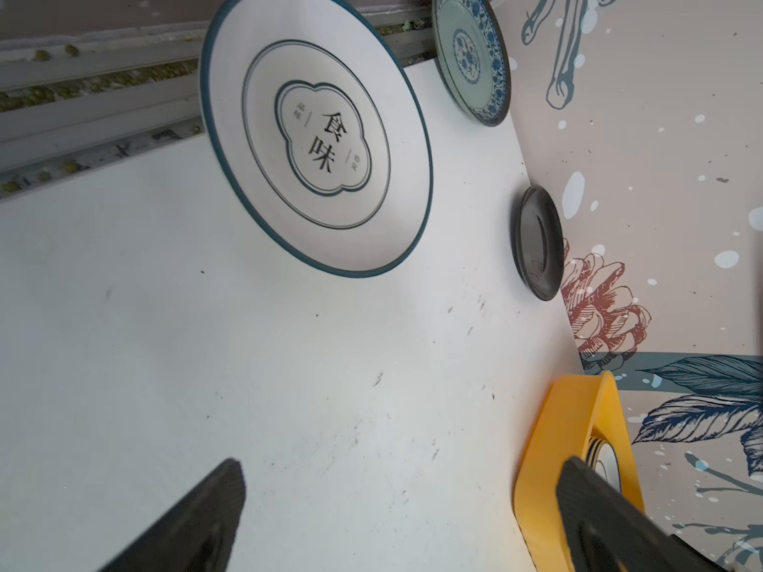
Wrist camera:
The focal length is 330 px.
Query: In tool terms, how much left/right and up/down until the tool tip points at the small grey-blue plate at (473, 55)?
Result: Needs 0.091 m right and 0.139 m up to point at the small grey-blue plate at (473, 55).
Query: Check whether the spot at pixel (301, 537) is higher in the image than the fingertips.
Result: No.
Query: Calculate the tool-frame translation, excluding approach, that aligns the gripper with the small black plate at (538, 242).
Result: The sideways and vertical offset from the gripper's axis to the small black plate at (538, 242) is 0.207 m right and 0.074 m down.
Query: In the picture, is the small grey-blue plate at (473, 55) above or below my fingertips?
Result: In the picture, the small grey-blue plate at (473, 55) is above the fingertips.
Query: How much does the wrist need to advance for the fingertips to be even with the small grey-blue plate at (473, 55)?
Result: I'd say 0.386 m.
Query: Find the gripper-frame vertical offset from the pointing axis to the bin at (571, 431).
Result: The up/down offset of the bin at (571, 431) from the tool axis, in the end effector's frame, is 0.236 m down.
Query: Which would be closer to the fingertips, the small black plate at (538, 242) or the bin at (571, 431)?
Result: Pretty sure it's the bin.
